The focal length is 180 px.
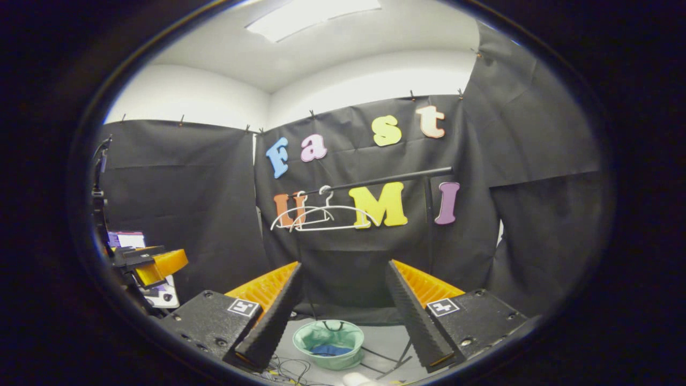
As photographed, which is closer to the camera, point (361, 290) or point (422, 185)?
point (422, 185)

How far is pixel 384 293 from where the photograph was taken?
1086 mm

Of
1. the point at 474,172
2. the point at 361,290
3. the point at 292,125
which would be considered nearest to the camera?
the point at 474,172

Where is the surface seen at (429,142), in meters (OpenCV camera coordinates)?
(0.567, -0.412, 0.987)

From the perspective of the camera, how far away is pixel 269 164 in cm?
135.2

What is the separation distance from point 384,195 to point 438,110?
2.694 feet

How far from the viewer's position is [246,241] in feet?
3.85

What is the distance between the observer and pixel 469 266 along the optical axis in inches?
33.23

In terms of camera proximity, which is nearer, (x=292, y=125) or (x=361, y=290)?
(x=361, y=290)

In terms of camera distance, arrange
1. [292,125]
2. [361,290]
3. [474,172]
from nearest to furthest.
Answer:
1. [474,172]
2. [361,290]
3. [292,125]

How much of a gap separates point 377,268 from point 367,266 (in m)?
0.07

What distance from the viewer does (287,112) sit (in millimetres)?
1810

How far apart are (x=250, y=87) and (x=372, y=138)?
219.5 centimetres

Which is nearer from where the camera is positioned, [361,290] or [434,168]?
[434,168]

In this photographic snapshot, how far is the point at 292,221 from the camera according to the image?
4.080ft

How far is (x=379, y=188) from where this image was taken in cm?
105.9

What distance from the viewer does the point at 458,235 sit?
895 millimetres

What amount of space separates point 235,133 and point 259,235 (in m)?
1.05

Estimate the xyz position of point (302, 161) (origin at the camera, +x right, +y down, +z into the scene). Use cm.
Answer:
(-31.9, -30.8, 126.6)

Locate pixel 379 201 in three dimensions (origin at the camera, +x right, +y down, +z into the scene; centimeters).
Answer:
(21.9, 3.4, 105.3)

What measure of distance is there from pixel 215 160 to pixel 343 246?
1268mm

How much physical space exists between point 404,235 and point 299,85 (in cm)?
233.6

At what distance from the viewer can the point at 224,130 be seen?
1.13 m
